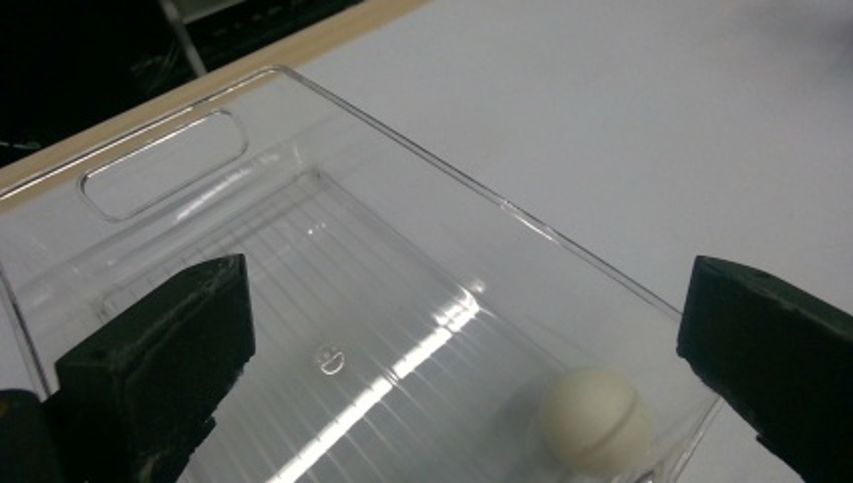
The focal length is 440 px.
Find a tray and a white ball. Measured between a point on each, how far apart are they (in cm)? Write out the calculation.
Tray: at (433, 304), depth ~ 23.7 cm
White ball: at (594, 417), depth ~ 16.9 cm
Difference in the image plane ~ 7.1 cm
Depth difference = 23.7 - 16.9 = 6.8 cm
Straight-line distance = sqrt(difference in the image plane**2 + depth difference**2) = sqrt(7.1**2 + 6.8**2) = 9.8 cm
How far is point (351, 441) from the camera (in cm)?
19.6
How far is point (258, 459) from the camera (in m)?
0.19
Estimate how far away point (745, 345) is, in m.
0.07
